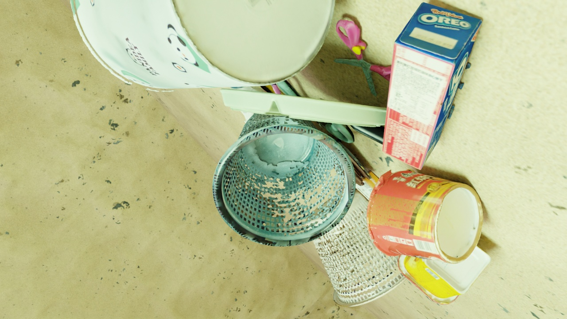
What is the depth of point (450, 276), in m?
0.614
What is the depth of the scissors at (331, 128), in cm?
70.0
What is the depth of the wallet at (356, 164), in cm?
79.6
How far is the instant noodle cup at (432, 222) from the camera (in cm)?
58.5
